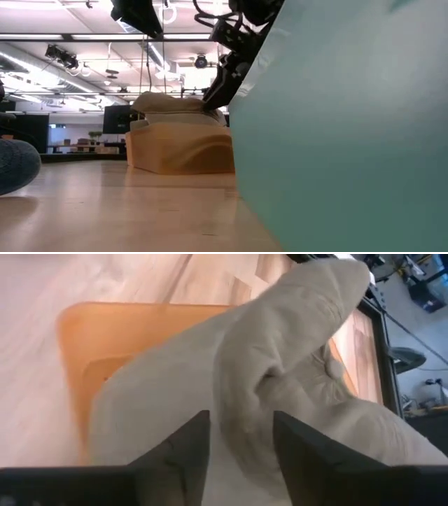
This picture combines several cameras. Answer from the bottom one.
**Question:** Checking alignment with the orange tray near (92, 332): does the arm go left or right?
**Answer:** Left.

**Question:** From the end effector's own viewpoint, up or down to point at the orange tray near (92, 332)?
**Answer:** Up.

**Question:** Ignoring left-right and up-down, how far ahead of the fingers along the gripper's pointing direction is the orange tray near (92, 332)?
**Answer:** About 45 millimetres.

